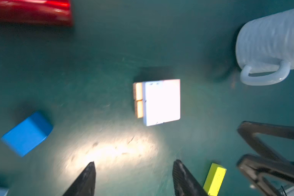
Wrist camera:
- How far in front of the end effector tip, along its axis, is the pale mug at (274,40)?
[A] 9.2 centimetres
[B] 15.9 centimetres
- [B] 15.9 centimetres
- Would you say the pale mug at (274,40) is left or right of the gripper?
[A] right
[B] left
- [A] right
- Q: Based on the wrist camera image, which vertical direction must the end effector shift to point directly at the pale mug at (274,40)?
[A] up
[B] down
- [A] up
